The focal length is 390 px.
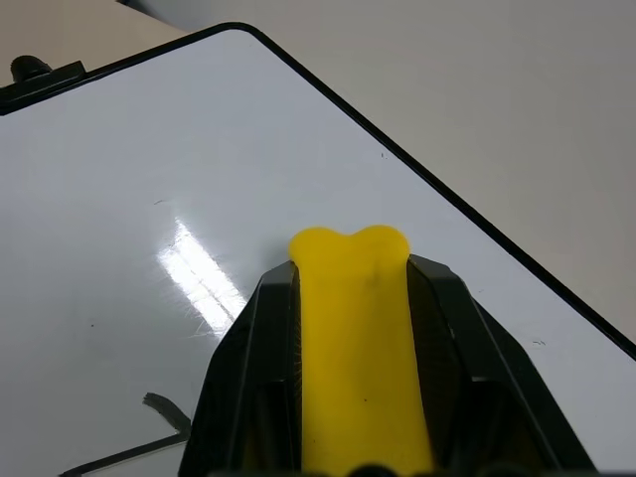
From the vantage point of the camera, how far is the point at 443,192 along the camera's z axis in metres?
0.12

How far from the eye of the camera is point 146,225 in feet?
0.39

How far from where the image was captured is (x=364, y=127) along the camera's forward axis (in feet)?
0.44

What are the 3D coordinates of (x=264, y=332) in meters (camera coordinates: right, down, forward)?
(-0.008, 0.016, 0.068)

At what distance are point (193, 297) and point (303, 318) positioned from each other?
3.7cm

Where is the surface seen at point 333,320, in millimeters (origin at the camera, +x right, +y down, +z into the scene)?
(5, 19, 92)

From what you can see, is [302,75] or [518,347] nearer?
[518,347]

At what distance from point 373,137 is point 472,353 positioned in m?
0.09

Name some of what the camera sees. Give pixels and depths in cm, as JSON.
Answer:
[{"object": "thin black stroke", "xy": [150, 446], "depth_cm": 9.5}, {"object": "eraser", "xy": [350, 339], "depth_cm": 8.9}]

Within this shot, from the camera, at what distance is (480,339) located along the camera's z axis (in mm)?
66

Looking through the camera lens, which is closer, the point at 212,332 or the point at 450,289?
the point at 450,289

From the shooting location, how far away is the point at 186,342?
105 mm

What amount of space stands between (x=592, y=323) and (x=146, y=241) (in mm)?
128

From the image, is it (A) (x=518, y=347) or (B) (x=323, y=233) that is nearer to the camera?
(A) (x=518, y=347)

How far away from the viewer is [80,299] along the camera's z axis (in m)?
0.11

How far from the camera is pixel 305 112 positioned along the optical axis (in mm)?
137

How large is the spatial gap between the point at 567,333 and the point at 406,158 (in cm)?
6.8

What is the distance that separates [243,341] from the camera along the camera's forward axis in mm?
68
